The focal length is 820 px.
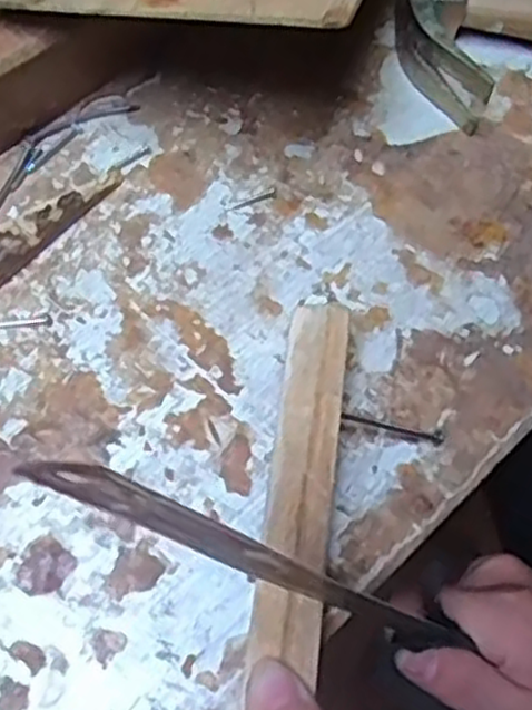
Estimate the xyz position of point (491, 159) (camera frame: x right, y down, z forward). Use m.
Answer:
(0.101, -0.087, 0.362)

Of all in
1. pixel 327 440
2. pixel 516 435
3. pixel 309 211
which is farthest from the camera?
pixel 309 211

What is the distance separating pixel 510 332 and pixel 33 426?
19.0 centimetres

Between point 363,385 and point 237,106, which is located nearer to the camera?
point 363,385

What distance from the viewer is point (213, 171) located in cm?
35.5

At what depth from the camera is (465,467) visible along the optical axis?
31.1 cm

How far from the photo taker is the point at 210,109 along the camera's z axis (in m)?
0.37

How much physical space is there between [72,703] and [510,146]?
28.5cm

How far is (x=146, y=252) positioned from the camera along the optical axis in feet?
1.11

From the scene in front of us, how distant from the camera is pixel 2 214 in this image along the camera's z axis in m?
0.34

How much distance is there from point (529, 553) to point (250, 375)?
420mm

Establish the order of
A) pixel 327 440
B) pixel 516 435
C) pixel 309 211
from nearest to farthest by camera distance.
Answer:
1. pixel 327 440
2. pixel 516 435
3. pixel 309 211

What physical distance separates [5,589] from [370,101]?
0.838 ft

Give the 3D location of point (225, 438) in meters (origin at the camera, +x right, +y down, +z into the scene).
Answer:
(-0.015, 0.031, 0.311)

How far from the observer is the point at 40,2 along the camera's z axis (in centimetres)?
29.8

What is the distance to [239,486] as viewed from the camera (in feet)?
1.00

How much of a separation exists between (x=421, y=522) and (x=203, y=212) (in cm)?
15.3

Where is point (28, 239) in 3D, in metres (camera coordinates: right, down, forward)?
(-0.096, -0.047, 0.326)

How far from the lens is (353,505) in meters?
0.30

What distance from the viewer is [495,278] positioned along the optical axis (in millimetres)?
342

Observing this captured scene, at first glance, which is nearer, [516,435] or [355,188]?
[516,435]

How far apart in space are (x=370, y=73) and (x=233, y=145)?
3.12 inches

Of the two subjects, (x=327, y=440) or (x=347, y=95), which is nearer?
(x=327, y=440)
